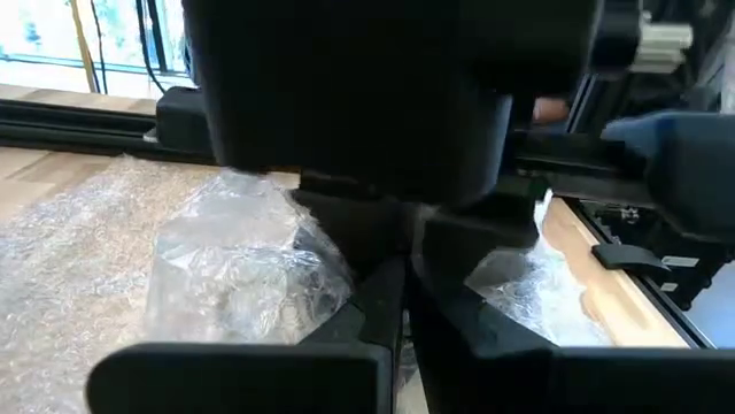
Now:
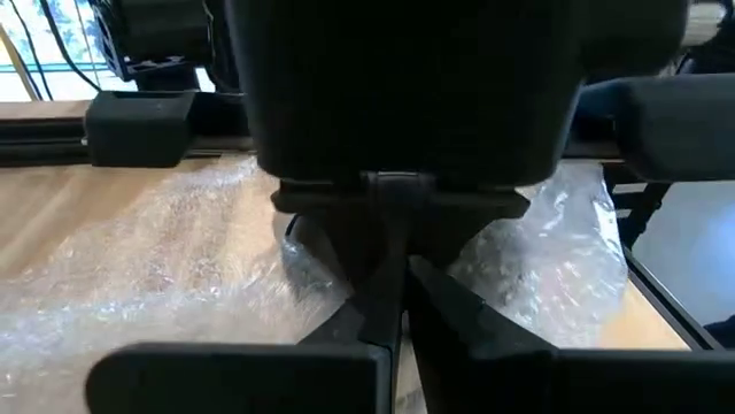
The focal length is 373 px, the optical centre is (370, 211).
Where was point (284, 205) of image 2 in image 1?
moved
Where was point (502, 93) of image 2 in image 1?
moved
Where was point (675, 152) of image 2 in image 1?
moved
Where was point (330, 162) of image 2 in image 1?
moved
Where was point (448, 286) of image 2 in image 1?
on the gripper
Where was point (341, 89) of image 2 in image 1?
moved
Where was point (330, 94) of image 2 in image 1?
moved
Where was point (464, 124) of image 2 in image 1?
moved
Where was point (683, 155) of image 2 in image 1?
moved
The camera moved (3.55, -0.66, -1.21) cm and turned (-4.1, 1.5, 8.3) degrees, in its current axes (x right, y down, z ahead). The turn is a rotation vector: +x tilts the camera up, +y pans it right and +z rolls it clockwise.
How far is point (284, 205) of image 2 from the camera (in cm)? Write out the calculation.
In image 1: it moved, so can't triangulate
Estimated depth: about 13.0 cm
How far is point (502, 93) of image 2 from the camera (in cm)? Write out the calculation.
In image 1: it moved, so can't triangulate
Estimated depth: about 6.4 cm
